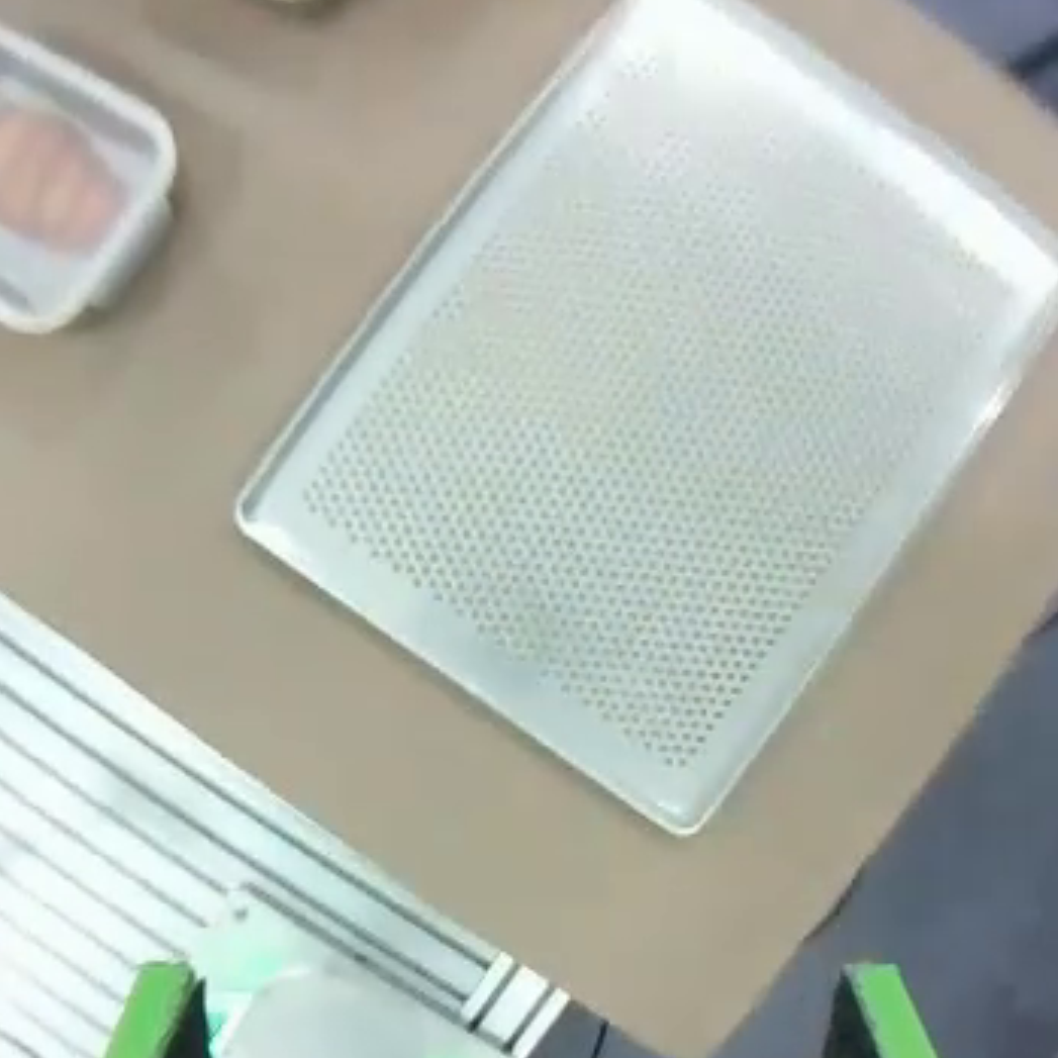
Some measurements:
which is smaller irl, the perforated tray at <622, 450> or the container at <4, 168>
the container
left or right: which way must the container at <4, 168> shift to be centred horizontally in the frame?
right
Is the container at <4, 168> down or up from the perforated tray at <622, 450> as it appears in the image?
up
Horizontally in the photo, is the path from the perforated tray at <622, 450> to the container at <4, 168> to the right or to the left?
left
